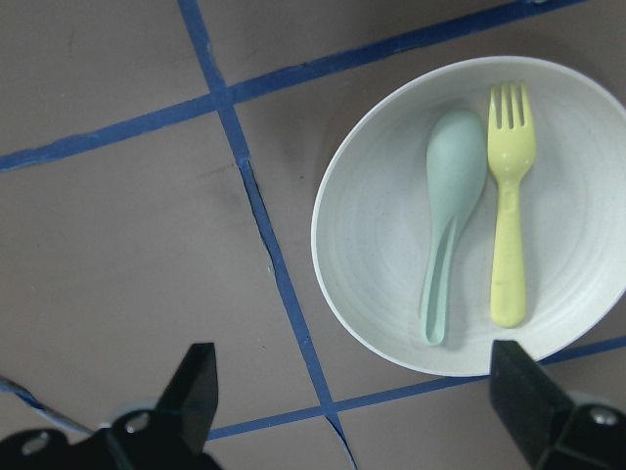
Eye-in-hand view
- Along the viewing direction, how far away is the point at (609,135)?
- 26.2 centimetres
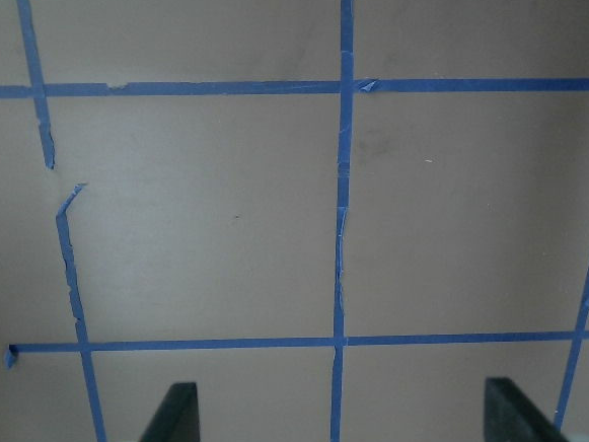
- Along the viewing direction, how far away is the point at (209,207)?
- 40.6 centimetres
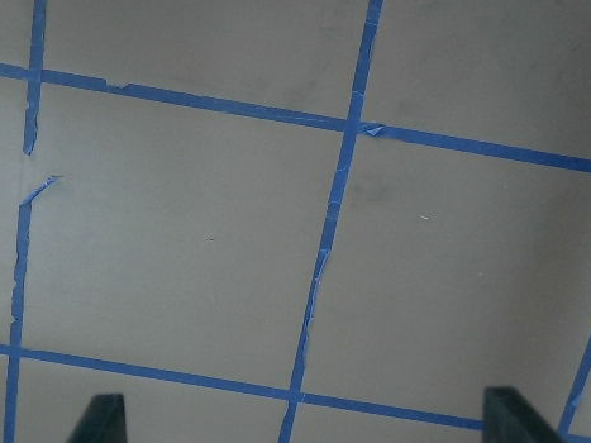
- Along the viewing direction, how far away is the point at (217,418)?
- 51.9 centimetres
